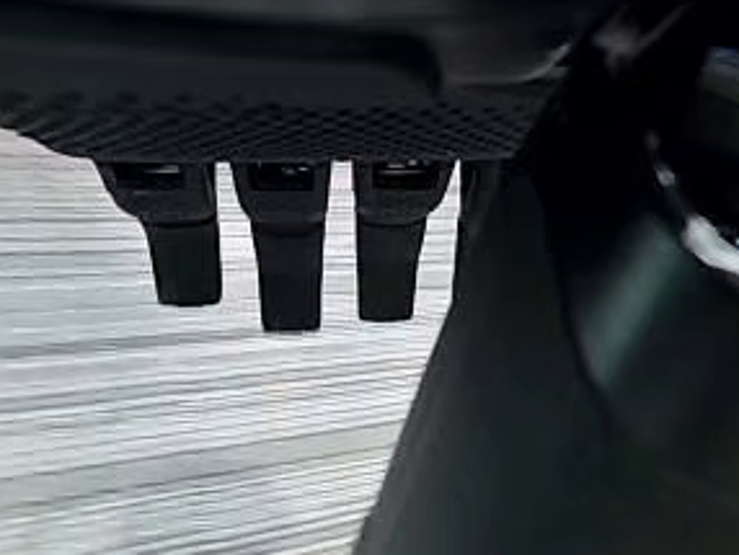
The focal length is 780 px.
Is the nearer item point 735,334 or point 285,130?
point 735,334

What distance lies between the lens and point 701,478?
6.2 centimetres

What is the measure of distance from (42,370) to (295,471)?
20.8 cm

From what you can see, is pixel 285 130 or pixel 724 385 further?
pixel 285 130

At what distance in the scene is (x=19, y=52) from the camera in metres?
0.060

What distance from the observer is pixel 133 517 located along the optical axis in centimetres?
57.7

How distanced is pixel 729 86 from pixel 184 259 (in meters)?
0.121

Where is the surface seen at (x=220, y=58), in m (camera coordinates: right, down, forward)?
(-0.012, -0.017, 0.061)

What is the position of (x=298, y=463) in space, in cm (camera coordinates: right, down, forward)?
(-5.7, 14.8, 63.5)

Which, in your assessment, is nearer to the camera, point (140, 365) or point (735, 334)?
point (735, 334)

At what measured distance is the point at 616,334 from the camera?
0.205 feet

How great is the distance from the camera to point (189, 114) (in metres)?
0.075

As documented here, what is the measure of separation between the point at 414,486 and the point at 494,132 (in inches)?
1.50

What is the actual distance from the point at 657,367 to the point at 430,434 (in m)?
0.028

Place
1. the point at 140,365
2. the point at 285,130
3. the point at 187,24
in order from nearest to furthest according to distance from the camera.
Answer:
the point at 187,24 < the point at 285,130 < the point at 140,365

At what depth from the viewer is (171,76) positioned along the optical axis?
6.5 cm

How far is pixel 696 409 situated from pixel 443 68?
3.3 cm

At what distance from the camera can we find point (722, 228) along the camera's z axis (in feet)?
0.216

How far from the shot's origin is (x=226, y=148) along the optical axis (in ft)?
0.299

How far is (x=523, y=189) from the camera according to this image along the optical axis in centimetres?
7.1

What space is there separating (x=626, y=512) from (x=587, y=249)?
0.072 ft

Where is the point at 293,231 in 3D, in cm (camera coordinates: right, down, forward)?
(-1.5, -0.9, 15.6)

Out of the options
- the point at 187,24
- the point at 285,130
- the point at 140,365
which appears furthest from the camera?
the point at 140,365
